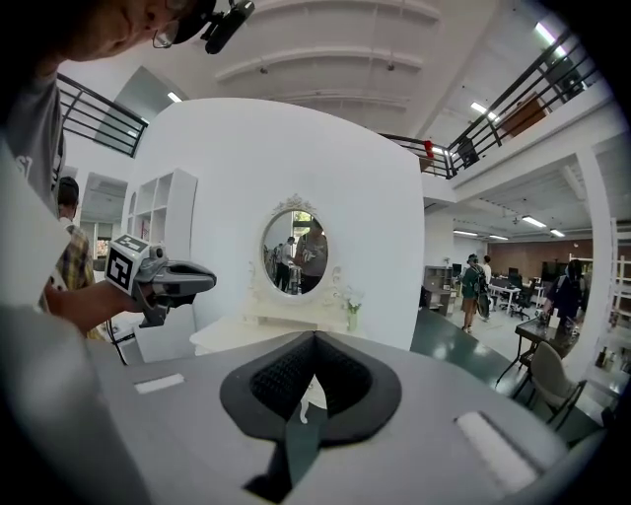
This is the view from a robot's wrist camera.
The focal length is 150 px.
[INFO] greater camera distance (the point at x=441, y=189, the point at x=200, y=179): the point at x=441, y=189
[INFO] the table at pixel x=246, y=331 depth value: 795 millimetres
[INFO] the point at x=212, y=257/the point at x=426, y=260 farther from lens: the point at x=426, y=260
